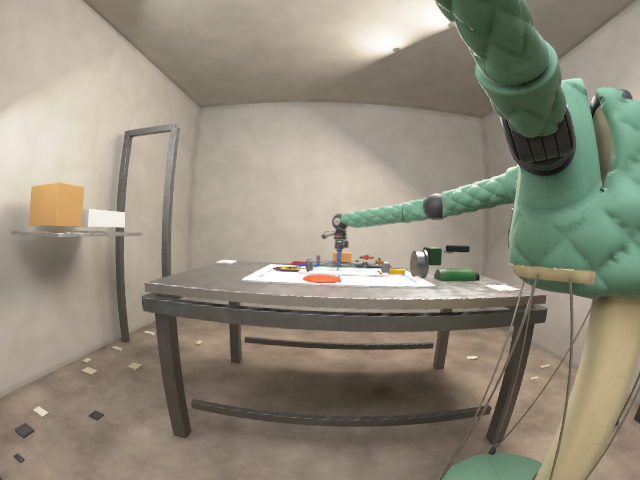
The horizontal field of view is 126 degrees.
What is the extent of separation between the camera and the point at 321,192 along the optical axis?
3.47 meters

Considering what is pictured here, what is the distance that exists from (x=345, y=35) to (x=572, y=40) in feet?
6.51

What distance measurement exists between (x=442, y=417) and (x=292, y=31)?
9.196 ft

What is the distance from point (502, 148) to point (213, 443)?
3870mm

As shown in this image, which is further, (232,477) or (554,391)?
(554,391)

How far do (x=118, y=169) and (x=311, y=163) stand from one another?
86.04 inches

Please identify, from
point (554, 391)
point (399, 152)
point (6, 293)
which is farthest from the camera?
point (399, 152)

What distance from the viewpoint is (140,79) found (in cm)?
212.4

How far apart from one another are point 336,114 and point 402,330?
310.7 cm

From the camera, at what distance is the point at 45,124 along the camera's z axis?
1.18 m

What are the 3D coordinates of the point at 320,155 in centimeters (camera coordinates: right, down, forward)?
(0.6, -103.1, 345.6)

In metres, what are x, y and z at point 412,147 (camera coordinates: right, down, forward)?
(1.161, -1.161, 3.409)

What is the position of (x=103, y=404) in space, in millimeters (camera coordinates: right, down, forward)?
(-1228, 933, 1143)

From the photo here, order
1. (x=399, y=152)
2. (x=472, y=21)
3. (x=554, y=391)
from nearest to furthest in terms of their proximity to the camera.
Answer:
(x=472, y=21), (x=554, y=391), (x=399, y=152)

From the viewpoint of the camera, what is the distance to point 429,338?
2.65 m

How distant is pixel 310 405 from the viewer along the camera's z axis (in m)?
1.51

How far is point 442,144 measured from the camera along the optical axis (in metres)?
3.39

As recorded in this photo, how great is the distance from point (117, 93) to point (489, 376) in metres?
3.75

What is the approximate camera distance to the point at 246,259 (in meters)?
3.52

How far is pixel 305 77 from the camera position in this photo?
2.81 metres

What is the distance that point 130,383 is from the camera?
1.44 metres

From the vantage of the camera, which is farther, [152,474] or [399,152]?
[399,152]
